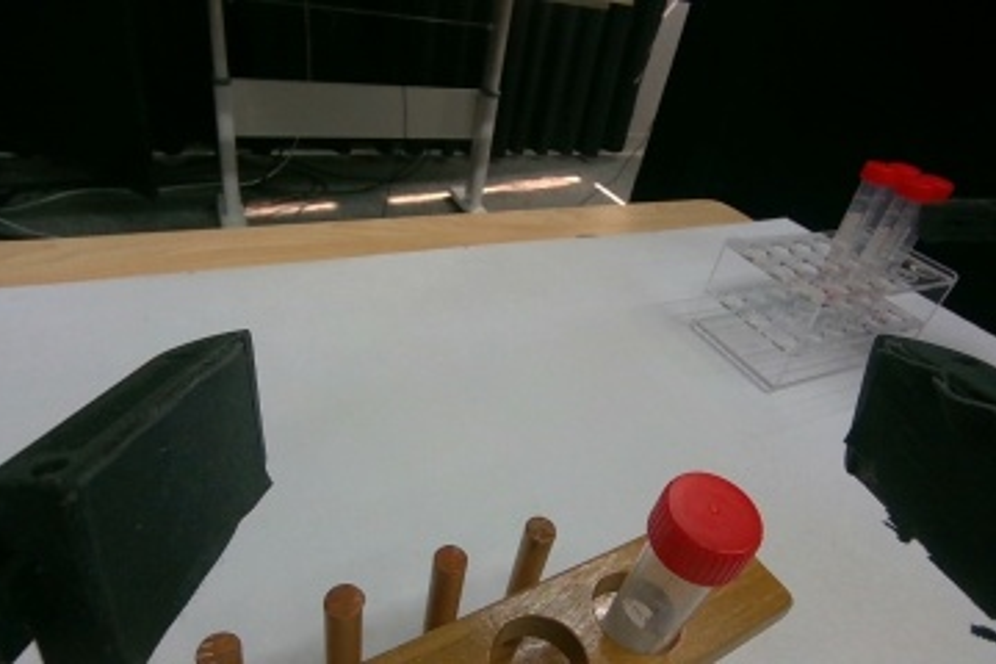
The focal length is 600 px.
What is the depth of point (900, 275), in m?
0.413
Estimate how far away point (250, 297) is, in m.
0.380
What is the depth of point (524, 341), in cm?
39.2
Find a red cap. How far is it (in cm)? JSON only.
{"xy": [704, 518], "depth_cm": 12.2}
